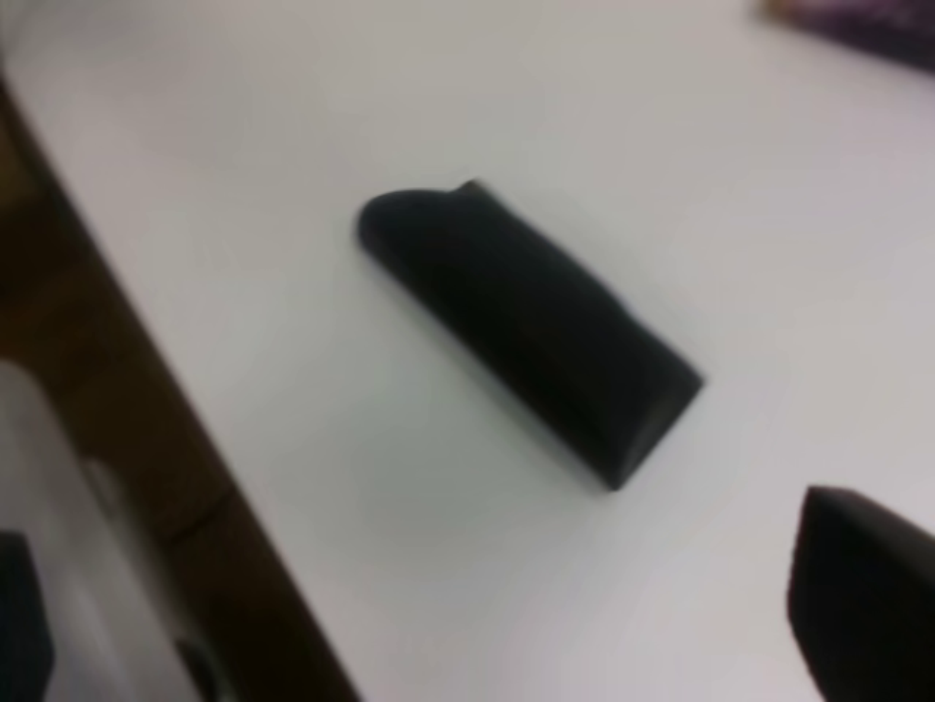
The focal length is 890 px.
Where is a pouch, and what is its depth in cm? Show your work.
Position in the image: (535, 328)
Opposite edges: (479, 359), (575, 261)
Apparent size = √((575 − 479)² + (359 − 261)²) = 137 px
Actual size ≈ 6.0 cm
Distance from the camera = focal length × actual size ÷ apparent size = 890 × 6.0 ÷ 137 = 39.0 cm
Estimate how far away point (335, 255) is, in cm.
42.5
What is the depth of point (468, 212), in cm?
41.3
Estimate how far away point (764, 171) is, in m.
0.432
